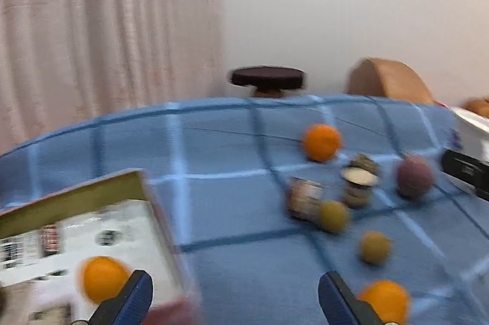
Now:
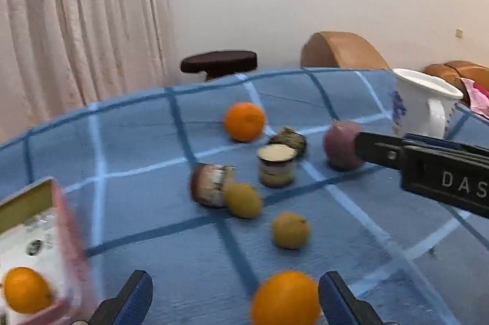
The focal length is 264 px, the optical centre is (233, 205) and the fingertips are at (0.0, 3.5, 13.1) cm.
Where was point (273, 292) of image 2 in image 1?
[372, 299]
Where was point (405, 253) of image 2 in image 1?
[461, 276]
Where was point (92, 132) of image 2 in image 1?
[170, 130]
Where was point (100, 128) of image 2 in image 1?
[179, 127]
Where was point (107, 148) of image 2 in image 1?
[186, 148]
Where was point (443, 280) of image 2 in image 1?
[488, 301]
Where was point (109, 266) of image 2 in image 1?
[202, 266]
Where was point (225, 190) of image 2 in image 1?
[320, 205]
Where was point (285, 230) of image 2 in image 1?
[372, 247]
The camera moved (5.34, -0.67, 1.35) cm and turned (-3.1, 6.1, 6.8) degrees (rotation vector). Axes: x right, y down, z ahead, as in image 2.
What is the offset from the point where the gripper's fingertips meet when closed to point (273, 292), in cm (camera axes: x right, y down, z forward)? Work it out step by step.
In image 1: (372, 299)
Lens distortion: too large to triangulate
Depth by eye ≈ 12.4 cm
Right of the camera ≈ 2.0 cm
Down from the camera ≈ 4.3 cm
From the fingertips = (right, down, depth) - fingertips = (2.0, 4.3, 12.4) - (0.0, 3.5, 13.1) = (2.0, 0.8, -0.7) cm
Would closing now pinch that exact spot? maybe
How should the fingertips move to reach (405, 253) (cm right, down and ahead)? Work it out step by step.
In image 1: (461, 276)
Lens distortion: too large to triangulate
Depth by eye ≈ 16.6 cm
Right of the camera ≈ 13.0 cm
Down from the camera ≈ 3.6 cm
From the fingertips = (right, down, depth) - fingertips = (13.0, 3.6, 16.6) - (0.0, 3.5, 13.1) = (13.0, 0.1, 3.5) cm
Would closing now pinch that exact spot? no
